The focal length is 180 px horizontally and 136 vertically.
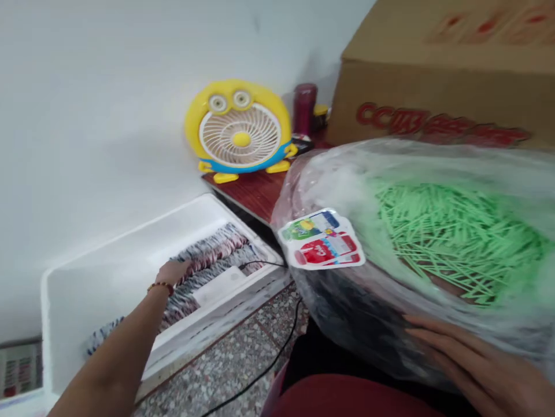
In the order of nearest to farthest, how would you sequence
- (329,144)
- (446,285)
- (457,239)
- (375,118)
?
(446,285), (457,239), (375,118), (329,144)

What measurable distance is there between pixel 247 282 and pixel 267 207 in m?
0.248

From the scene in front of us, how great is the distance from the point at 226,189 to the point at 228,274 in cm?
32.7

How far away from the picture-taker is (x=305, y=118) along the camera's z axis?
57.6 centimetres

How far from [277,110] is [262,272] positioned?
0.488 m

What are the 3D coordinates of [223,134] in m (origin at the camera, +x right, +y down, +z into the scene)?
(-0.121, -0.219, 0.394)

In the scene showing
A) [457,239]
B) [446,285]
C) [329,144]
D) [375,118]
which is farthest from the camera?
[329,144]

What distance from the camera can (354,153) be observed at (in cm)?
36.8

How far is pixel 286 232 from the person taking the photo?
0.394 meters

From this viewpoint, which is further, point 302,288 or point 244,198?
point 244,198

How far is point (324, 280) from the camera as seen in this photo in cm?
36.3

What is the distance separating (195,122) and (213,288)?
531 mm

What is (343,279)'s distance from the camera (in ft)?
1.097

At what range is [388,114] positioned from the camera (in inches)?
16.81

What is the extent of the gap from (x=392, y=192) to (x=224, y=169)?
40.7 cm

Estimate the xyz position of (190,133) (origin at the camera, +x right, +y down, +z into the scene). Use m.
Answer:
(-0.196, -0.224, 0.393)

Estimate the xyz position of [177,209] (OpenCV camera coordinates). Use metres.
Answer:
(-0.370, 0.003, 0.637)

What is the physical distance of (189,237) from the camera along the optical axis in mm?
658

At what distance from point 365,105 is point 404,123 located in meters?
0.106

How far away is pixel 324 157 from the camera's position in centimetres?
37.4

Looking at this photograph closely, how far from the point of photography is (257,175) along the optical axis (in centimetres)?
55.0

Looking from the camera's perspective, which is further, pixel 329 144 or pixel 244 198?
pixel 329 144

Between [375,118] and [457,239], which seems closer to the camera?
[457,239]
